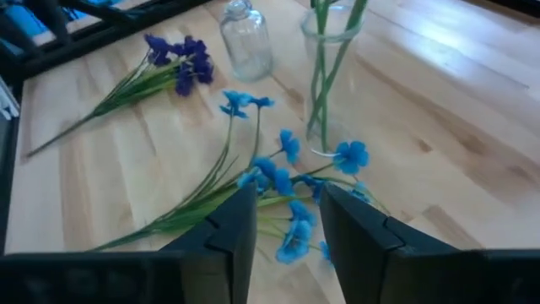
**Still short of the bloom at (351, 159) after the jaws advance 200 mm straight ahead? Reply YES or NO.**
NO.

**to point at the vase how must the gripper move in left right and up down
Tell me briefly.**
Shift it 50 mm to the right and 15 mm up.

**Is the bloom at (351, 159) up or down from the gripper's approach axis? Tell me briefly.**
Move down.

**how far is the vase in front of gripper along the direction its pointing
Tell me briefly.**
162 mm more.

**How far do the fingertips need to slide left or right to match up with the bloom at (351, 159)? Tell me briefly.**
My estimate is 74 mm to the right.

